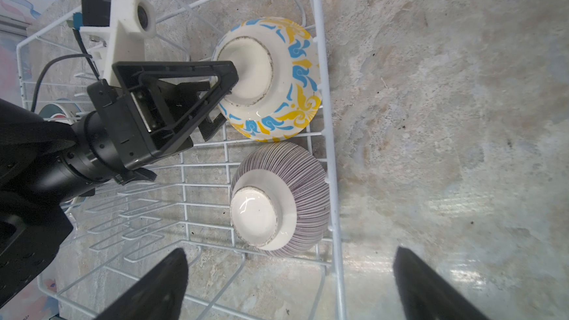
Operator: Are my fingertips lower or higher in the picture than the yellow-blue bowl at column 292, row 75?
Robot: lower
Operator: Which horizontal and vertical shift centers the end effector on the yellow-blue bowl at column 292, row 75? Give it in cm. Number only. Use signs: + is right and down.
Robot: (+0.3, -4.7)
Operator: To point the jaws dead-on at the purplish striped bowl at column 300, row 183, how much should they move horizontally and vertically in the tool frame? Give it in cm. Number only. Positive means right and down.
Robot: (+1.0, +3.4)
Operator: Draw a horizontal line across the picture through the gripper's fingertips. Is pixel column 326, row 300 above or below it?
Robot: below
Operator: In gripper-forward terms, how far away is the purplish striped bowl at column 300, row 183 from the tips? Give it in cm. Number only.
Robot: 9.2
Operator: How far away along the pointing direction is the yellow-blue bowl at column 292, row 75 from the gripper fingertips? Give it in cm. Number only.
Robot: 12.0
